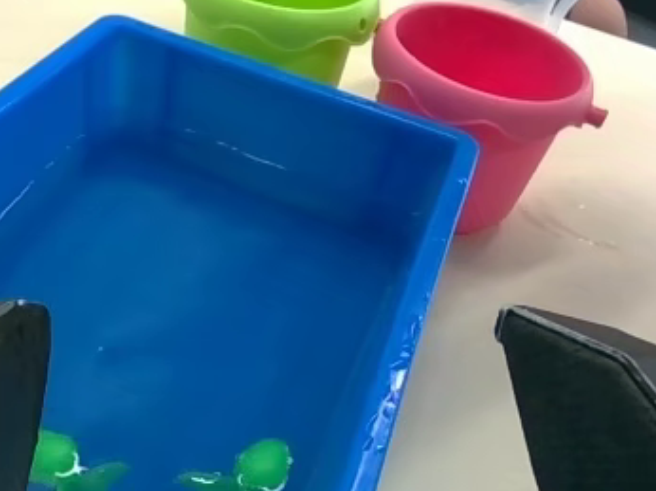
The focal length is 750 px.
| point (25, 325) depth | 0.084m |
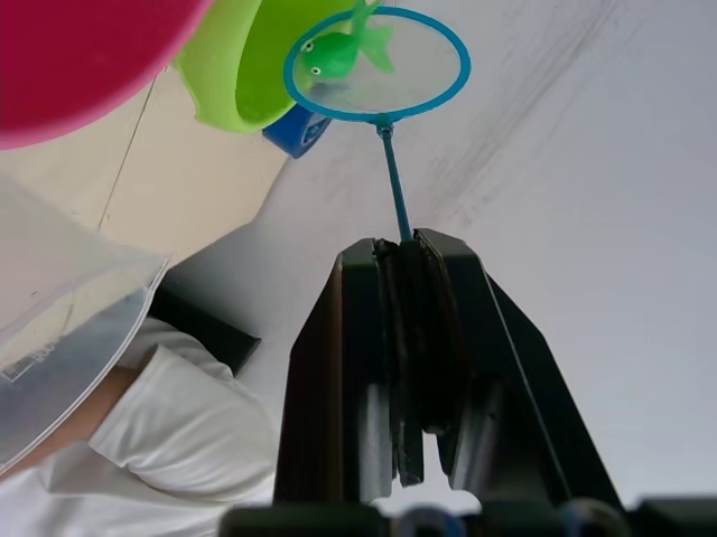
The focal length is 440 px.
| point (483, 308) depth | 0.066m |
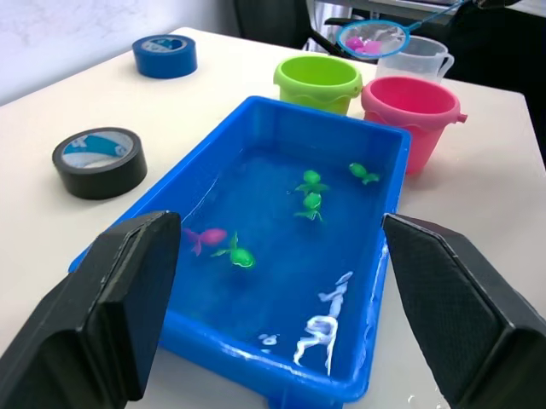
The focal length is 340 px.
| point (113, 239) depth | 0.071m |
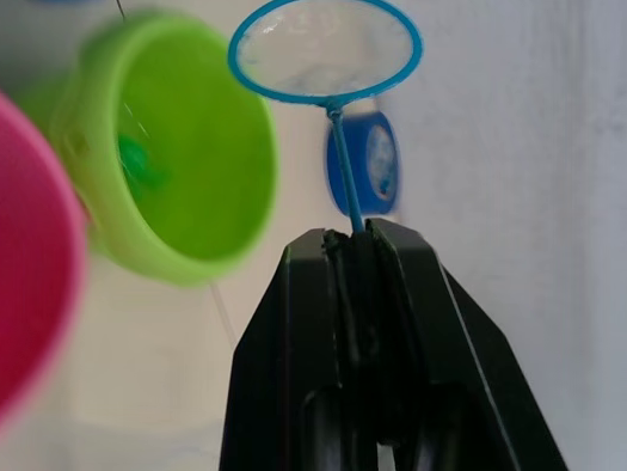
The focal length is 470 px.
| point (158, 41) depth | 0.197m |
